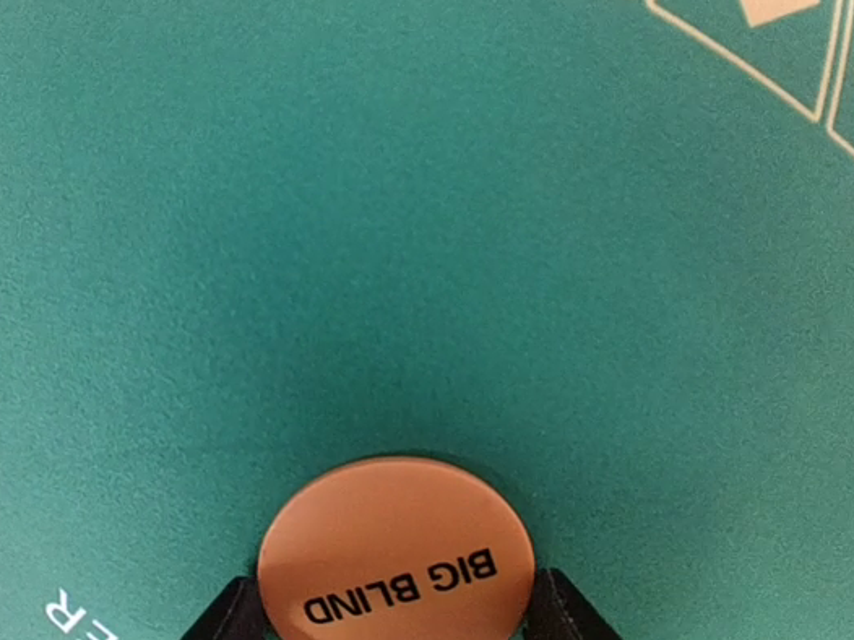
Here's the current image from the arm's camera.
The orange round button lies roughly 1.2 cm from the fingertips.
